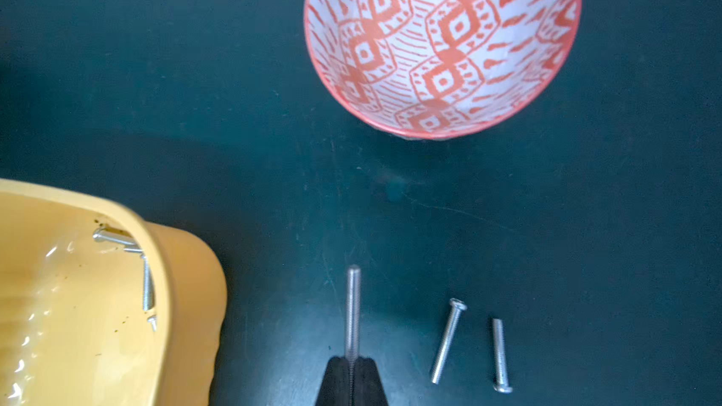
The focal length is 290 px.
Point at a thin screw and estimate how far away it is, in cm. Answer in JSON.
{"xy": [456, 305], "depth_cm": 15.8}
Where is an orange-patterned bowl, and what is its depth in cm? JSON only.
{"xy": [436, 45], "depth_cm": 17.4}
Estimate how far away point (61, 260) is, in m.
0.20
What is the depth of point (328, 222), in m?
0.18
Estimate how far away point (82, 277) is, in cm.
19.8
